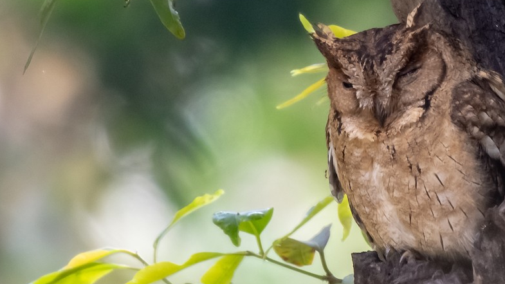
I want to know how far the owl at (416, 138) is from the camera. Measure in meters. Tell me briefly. In this image, the depth of the owl at (416, 138) is roughly 0.831 m.
